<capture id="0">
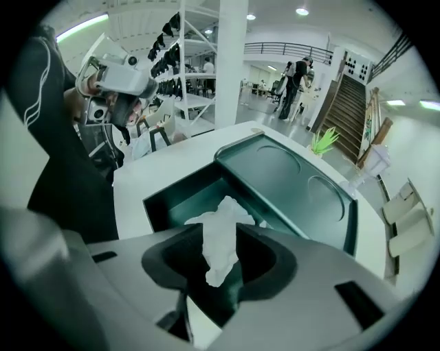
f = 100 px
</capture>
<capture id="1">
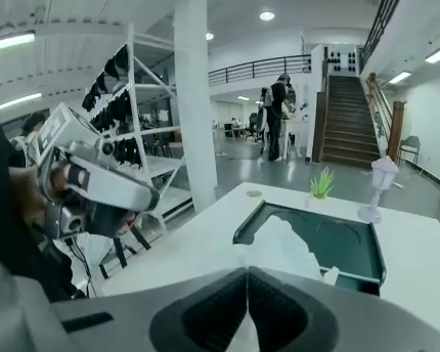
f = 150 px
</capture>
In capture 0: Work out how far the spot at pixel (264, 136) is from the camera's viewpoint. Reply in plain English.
It's 21.0cm away.

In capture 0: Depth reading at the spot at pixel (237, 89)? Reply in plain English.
It's roughly 115.5cm from the lens.

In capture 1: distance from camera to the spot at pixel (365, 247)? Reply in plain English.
Its depth is about 16.7cm.

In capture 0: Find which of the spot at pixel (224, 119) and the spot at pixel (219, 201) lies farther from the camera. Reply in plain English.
The spot at pixel (224, 119), I'd say.

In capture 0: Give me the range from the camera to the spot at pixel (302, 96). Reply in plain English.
The spot at pixel (302, 96) sits about 169.5cm away.

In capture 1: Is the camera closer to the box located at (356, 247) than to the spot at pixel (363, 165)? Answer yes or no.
Yes.

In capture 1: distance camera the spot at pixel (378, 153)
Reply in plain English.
Approximately 206.5cm.

